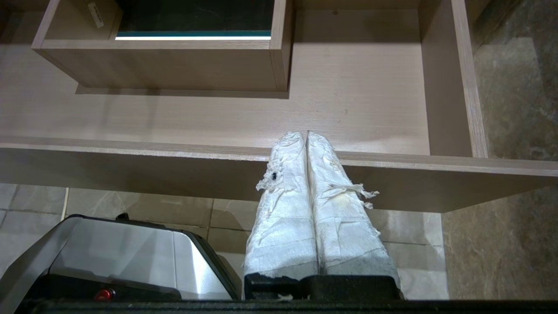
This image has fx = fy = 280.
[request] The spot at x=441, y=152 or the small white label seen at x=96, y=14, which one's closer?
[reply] spot at x=441, y=152
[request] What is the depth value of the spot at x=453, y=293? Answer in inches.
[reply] 23
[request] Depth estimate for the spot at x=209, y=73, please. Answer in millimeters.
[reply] 494
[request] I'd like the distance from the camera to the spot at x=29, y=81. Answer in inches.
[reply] 23
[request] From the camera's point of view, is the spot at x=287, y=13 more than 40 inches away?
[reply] No.
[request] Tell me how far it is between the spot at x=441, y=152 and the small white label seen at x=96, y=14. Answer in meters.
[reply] 0.71
